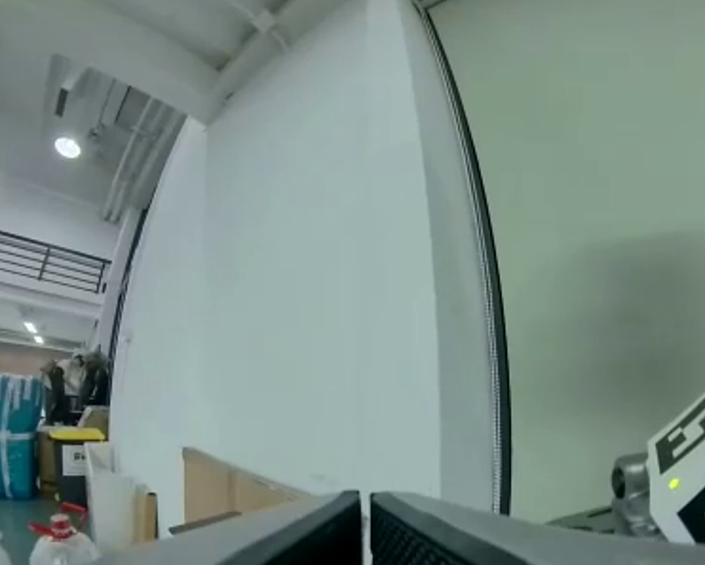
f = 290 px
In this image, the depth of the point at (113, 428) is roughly 149.5 cm.
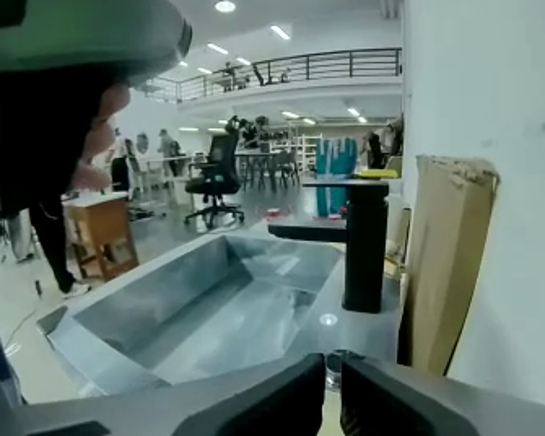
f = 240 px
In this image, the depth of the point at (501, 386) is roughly 6.2 cm.
